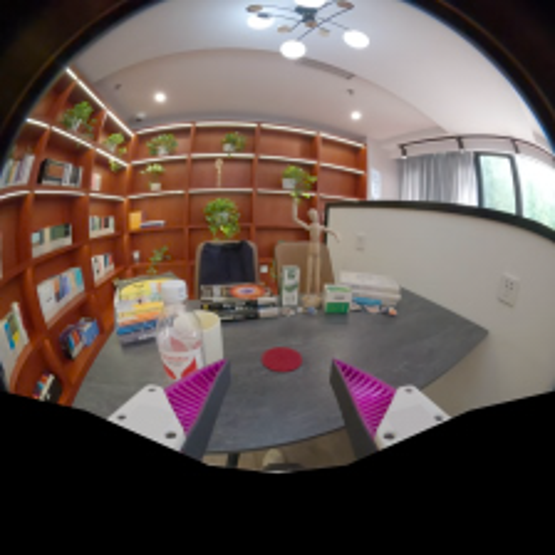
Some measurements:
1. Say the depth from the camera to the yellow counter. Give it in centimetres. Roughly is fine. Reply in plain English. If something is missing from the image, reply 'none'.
none
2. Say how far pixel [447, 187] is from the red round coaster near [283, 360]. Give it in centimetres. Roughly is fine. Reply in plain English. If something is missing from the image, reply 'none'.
Roughly 304 centimeters in a straight line.
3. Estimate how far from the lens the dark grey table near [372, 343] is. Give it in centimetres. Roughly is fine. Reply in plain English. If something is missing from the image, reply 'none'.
About 51 centimeters from the camera.
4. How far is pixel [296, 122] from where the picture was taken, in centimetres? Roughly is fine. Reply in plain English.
230 centimeters.
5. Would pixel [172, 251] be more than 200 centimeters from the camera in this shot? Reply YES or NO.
YES
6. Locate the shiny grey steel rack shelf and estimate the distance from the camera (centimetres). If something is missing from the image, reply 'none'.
none
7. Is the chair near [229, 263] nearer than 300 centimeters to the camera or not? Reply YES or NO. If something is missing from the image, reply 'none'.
YES
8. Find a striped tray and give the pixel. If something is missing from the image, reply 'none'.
none
